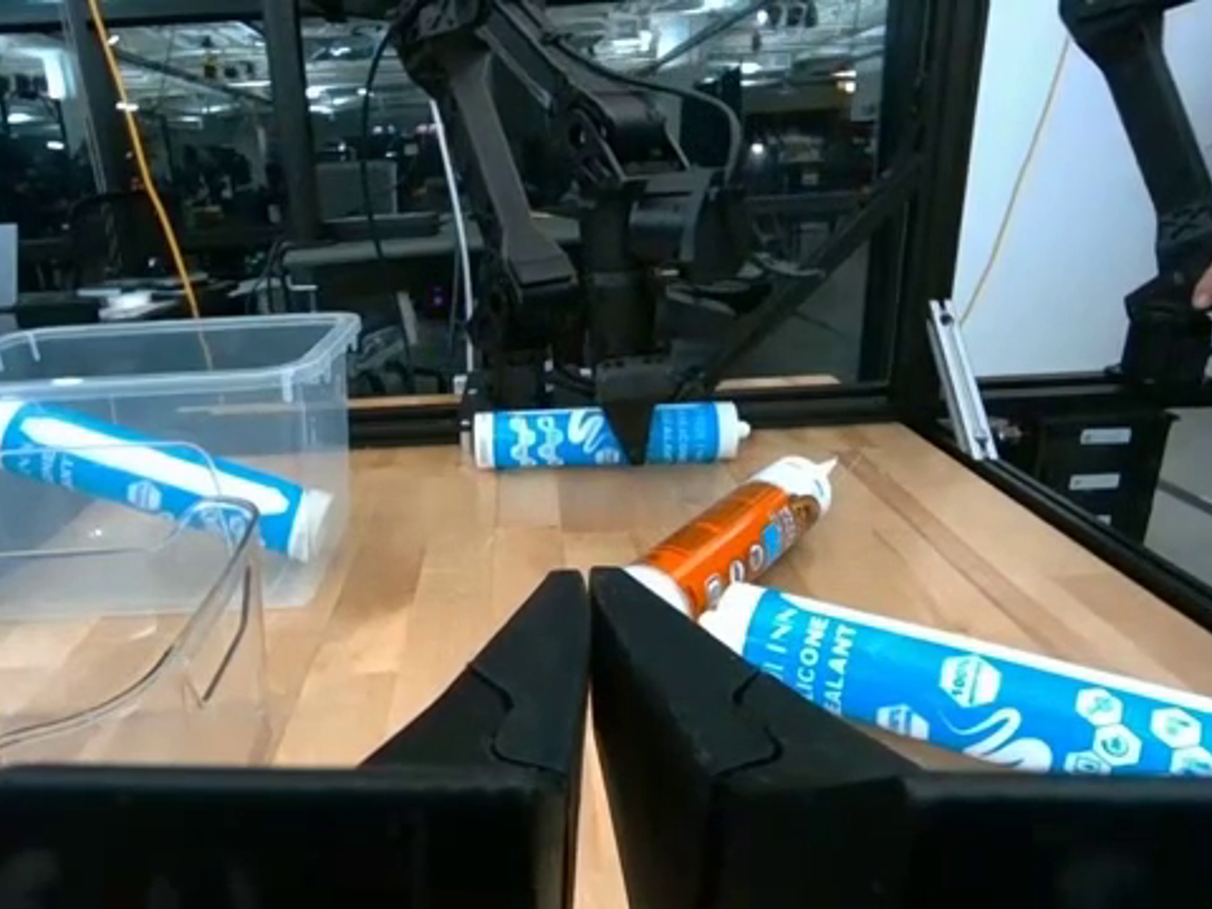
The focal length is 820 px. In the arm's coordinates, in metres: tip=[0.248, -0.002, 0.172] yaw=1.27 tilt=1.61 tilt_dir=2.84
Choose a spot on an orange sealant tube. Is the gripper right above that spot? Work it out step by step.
Orange sealant tube: pixel (728, 544)
Where the gripper would land: below the picture
Error right in the picture ~ 0.105 m
Error up in the picture ~ 0.329 m
Picture right, in the arm's axes = (cos(yaw), sin(yaw)) = (cos(1.27), sin(1.27)) = (0.296, 0.955)
Picture up, in the arm's axes = (-sin(yaw), cos(yaw)) = (-0.955, 0.296)
Move = error right * picture right + error up * picture up = 0.105 * (0.296, 0.955) + 0.329 * (-0.955, 0.296) = (-0.283, 0.198) m
Target = tip + move = (0.248, -0.002) + (-0.283, 0.198) = (-0.035, 0.196) m
Distance to move = sqrt((-0.283)**2 + 0.198**2) = 0.345 m
Lined up (within 0.02 m)? 0.345 >= 0.02, so no
